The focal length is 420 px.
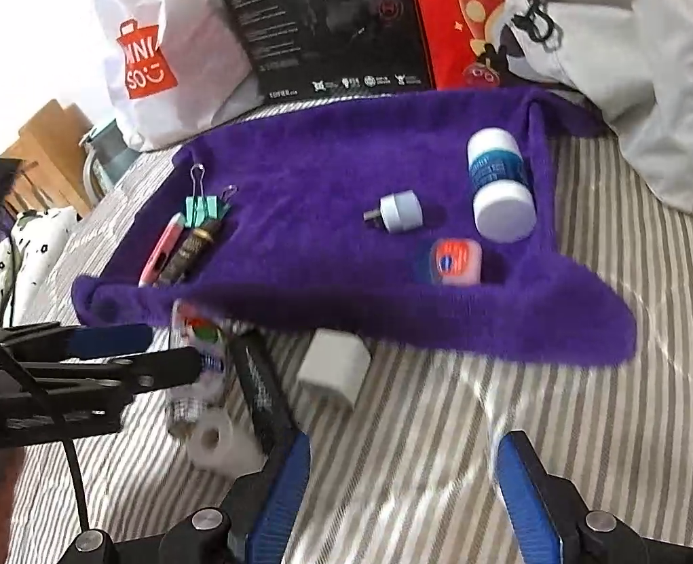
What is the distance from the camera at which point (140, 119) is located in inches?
18.68

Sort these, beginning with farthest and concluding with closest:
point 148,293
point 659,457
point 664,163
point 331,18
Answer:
point 331,18 > point 148,293 > point 664,163 > point 659,457

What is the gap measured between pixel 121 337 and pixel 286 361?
107mm

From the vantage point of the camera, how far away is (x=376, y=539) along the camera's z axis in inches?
6.23

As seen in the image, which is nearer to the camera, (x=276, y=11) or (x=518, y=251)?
(x=518, y=251)

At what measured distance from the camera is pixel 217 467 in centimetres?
17.9

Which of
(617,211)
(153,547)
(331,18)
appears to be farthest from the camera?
(331,18)

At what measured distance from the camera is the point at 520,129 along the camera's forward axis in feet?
0.924

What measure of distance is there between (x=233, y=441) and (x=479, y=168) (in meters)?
0.203

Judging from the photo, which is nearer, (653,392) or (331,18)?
(653,392)

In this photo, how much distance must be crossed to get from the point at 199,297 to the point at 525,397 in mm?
193

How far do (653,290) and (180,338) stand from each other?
0.892 feet

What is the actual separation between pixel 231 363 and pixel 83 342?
0.313 feet

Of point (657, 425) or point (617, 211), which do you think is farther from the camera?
point (617, 211)

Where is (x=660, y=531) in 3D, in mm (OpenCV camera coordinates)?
(130, 103, 115)

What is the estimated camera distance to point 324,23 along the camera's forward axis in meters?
0.370

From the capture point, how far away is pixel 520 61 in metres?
0.303

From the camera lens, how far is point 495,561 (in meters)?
0.136

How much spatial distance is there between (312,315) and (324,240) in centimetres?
7.5

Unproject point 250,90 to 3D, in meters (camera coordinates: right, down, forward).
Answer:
(-0.125, -0.240, 0.476)

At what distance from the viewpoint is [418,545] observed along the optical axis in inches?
5.94

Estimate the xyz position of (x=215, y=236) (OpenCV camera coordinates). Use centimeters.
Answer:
(-10.8, -3.9, 33.2)

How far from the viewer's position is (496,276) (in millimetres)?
222
